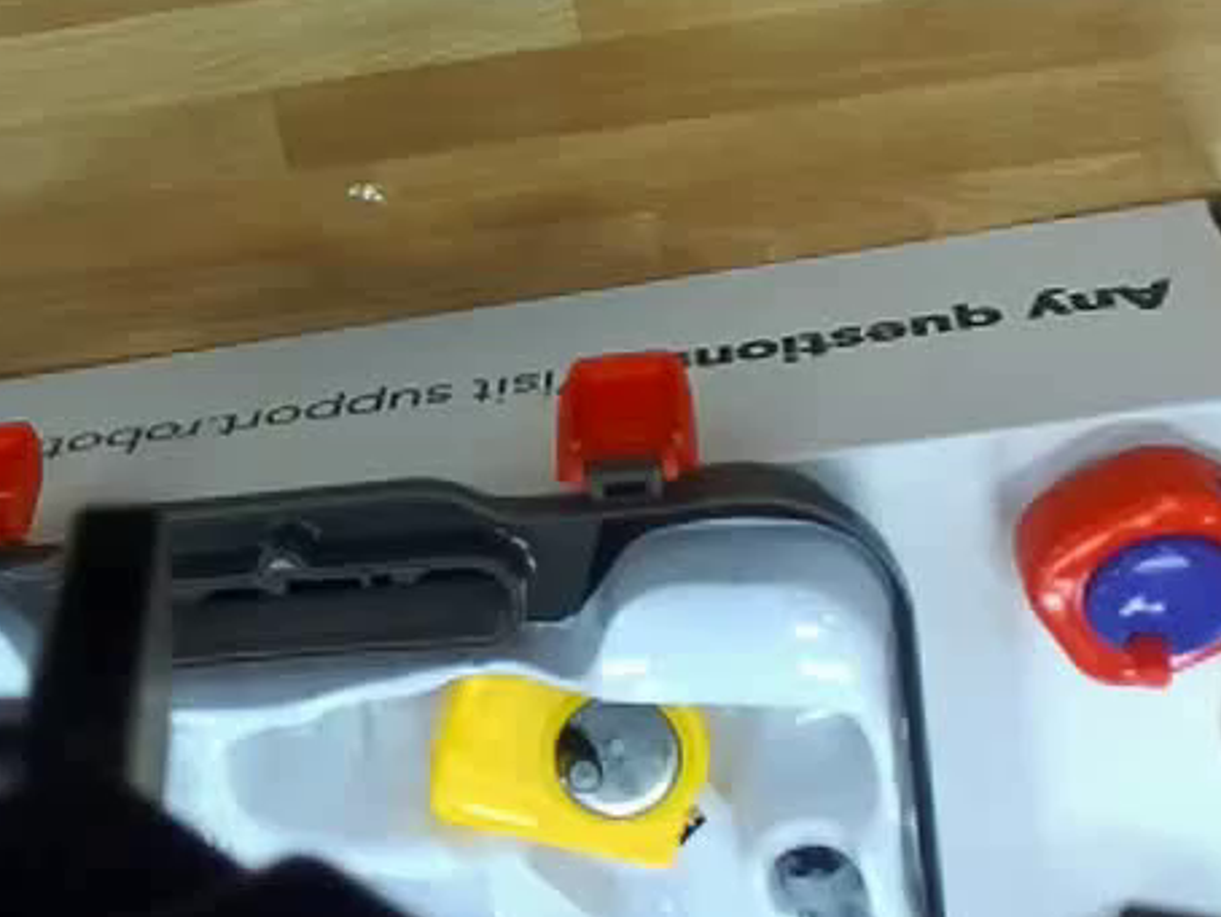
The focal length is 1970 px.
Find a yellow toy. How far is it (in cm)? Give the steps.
Position in the image: (496, 765)
Endpoints: (430, 744), (702, 795)
Span in the image = sqrt((702 - 430)^2 + (795 - 744)^2) = 277 px
Actual span ≈ 6.7 cm
Depth = focal length * actual span / span in the image = 1970 * 6.7 / 277 = 47.6 cm
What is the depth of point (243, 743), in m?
0.489
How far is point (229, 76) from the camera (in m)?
0.575
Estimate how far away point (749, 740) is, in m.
0.490
